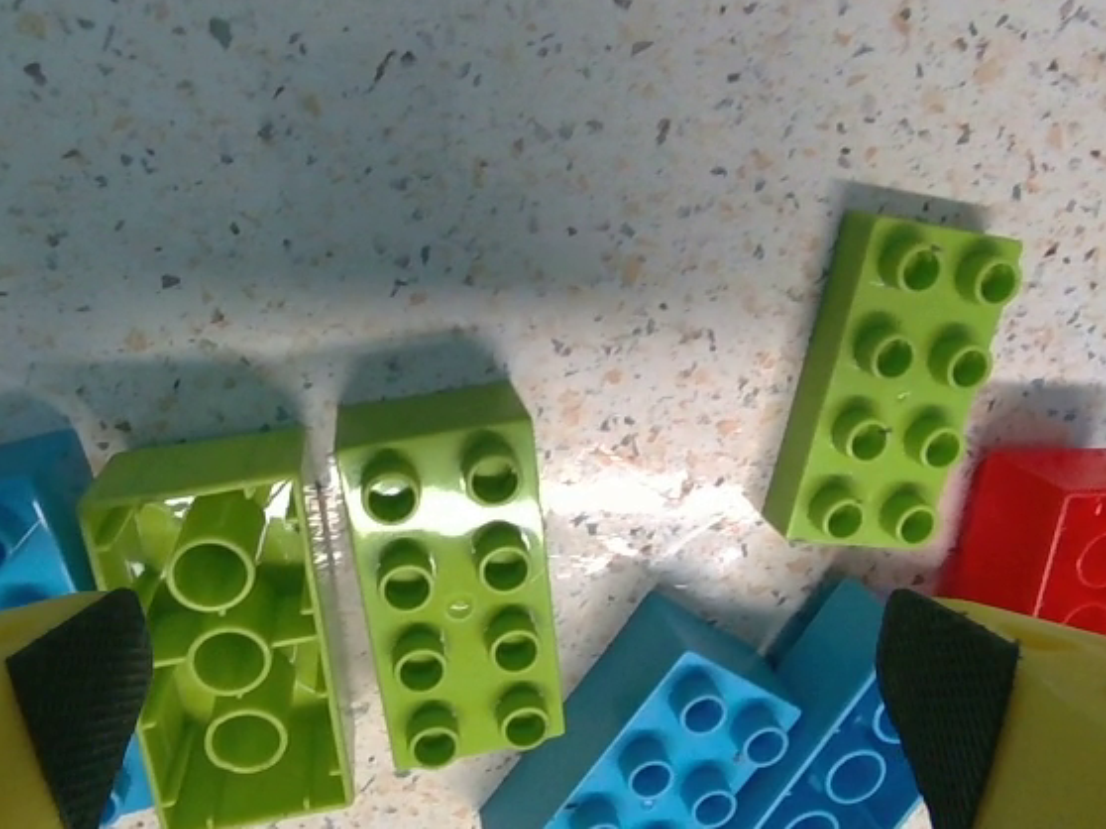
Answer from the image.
Prompt: Should I tell a person facing the camera to turn to their right from the light green brick at column 193, row 526 to find the light green lego at column 896, row 363?
Response: no

Prompt: Treated as a south-up map, would the light green lego at column 896, row 363 lie to the south of the light green brick at column 193, row 526?
Response: yes

Prompt: After turning this image a quarter turn clockwise, is the light green brick at column 193, row 526 above or below the light green lego at column 896, row 363?
Response: above

